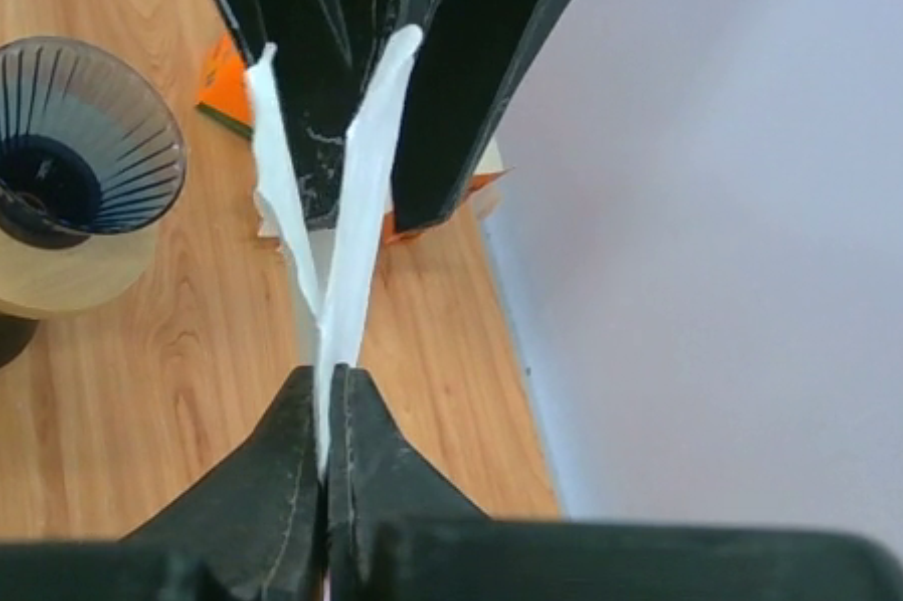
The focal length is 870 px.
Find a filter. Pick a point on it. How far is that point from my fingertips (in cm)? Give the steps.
Where the fingertips would meet: pixel (292, 397), depth ≈ 14.9 cm
Filter: pixel (71, 125), depth ≈ 40.4 cm
Ahead = object depth - fingertip depth = 40.4 - 14.9 = 25.5 cm
Right of the fingertips ≈ -11.4 cm
Down from the fingertips ≈ -9.6 cm
Distance = √(ahead² + right² + down²) = √(25.5² + (-11.4)² + (-9.6)²) = 29.5 cm
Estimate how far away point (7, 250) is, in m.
0.377
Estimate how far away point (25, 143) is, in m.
0.401
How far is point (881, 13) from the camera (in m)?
0.595
